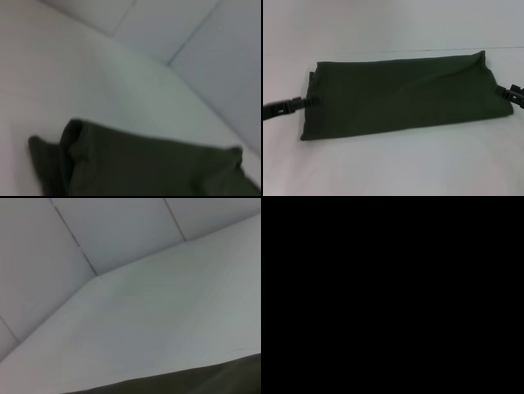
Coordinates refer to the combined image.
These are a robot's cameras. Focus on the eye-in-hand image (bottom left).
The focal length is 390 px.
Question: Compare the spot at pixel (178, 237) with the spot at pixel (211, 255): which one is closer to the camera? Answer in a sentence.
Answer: Of the spot at pixel (178, 237) and the spot at pixel (211, 255), the one in front from the camera's view is the spot at pixel (211, 255).

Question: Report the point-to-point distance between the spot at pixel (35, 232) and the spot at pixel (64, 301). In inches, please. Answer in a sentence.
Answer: A string stretched from the spot at pixel (35, 232) to the spot at pixel (64, 301) would measure 9.2 inches.

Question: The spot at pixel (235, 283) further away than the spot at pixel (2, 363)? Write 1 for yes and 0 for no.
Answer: 0

